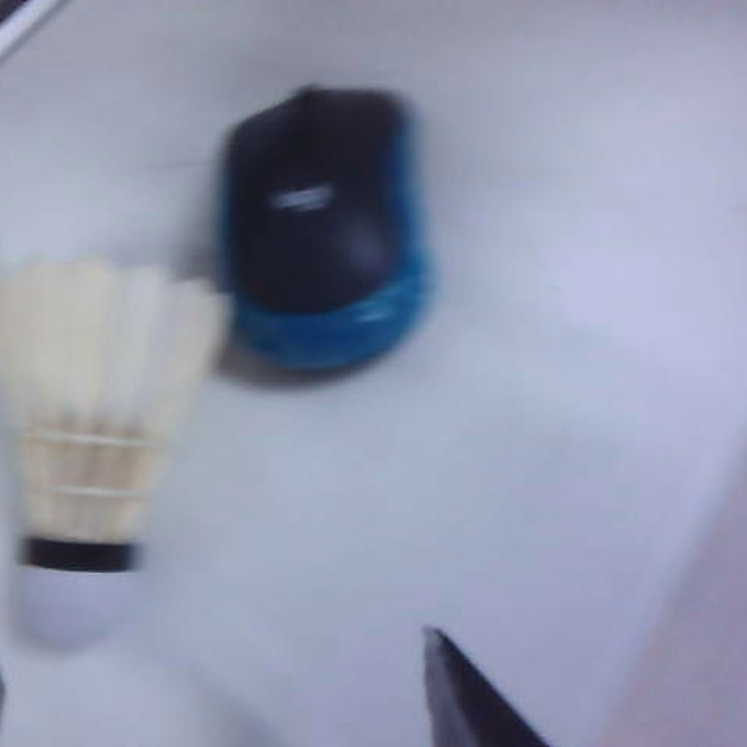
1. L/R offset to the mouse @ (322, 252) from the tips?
0.8 inches to the right
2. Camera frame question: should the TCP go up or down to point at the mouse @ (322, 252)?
Up
